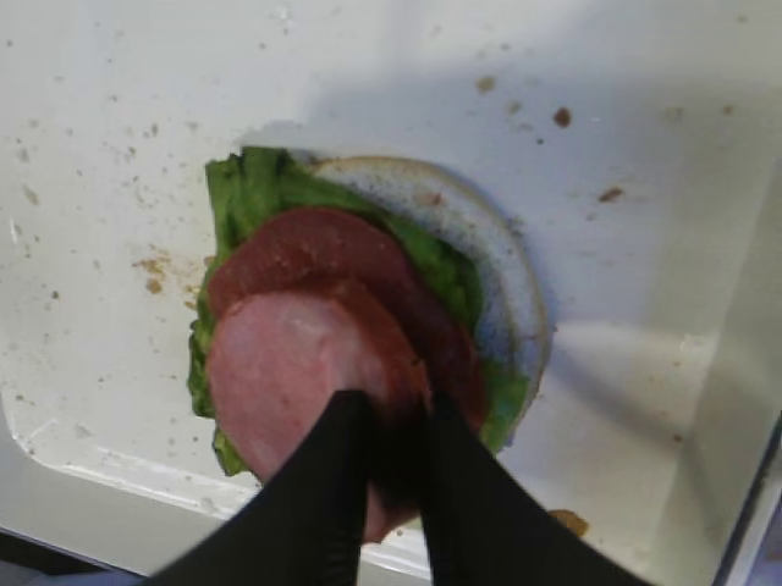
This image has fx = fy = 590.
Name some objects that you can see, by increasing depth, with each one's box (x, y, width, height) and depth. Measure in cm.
- white tray: [0, 0, 782, 586], 13.6 cm
- white bread slice: [313, 156, 236, 273], 14.5 cm
- green lettuce leaf: [188, 148, 339, 328], 14.9 cm

